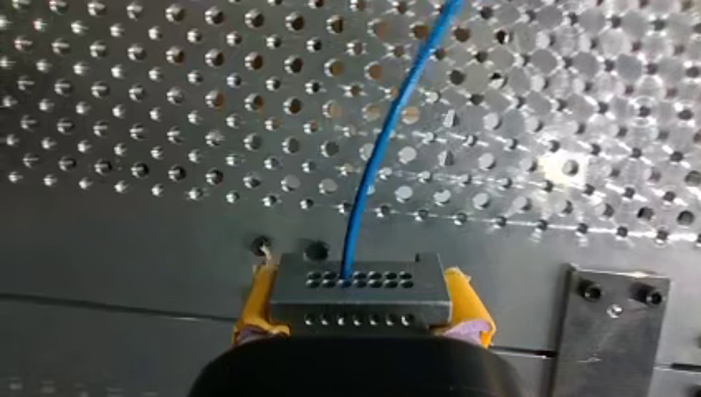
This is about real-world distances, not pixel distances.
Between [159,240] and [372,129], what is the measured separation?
130 mm

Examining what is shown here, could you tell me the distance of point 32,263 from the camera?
0.280 meters

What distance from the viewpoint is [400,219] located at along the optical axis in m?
0.260

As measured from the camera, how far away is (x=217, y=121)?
0.257 meters

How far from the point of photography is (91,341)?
0.940ft

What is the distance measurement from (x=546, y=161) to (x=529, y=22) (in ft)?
0.220

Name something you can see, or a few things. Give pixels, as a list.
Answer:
- connector (361, 293)

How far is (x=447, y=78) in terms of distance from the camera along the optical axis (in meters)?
0.245

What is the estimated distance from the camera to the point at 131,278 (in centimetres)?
27.7

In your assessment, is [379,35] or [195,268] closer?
[379,35]

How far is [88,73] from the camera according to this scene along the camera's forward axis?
25.7 cm

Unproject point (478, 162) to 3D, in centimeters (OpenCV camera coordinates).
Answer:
(6.4, -2.5, 25.2)

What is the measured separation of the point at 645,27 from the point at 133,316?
30.3cm

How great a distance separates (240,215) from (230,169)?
25 millimetres

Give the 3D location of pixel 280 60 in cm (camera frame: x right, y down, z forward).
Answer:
(-3.6, -7.6, 24.9)

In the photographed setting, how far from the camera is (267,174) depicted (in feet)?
0.854

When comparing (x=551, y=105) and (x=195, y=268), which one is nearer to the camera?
(x=551, y=105)
